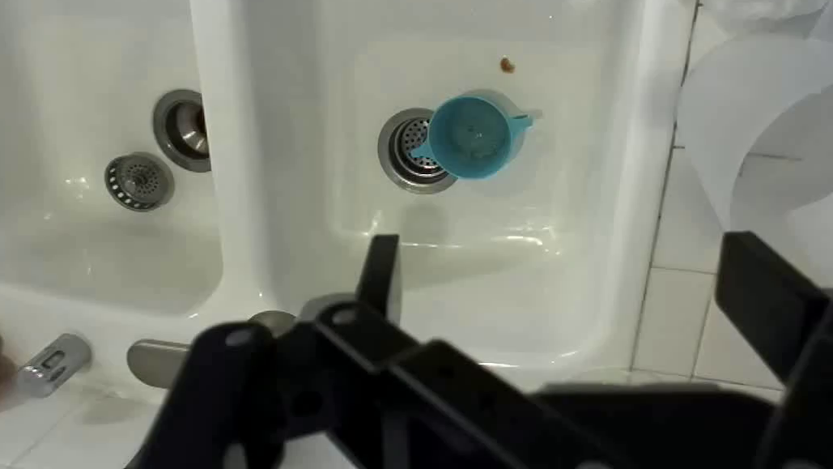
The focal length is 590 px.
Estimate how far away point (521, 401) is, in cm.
8.6
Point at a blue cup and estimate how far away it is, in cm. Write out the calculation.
Position in the image: (472, 137)
Opposite edges: (433, 111), (514, 157)
Span in pixels = sqrt((514 - 433)^2 + (157 - 111)^2) = 93 px
Physical span: about 10.6 cm
Distance from the camera = focal length * physical span / span in pixels = 590 * 10.6 / 93 = 67.2 cm
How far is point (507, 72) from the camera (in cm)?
67.7
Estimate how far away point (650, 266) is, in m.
0.525
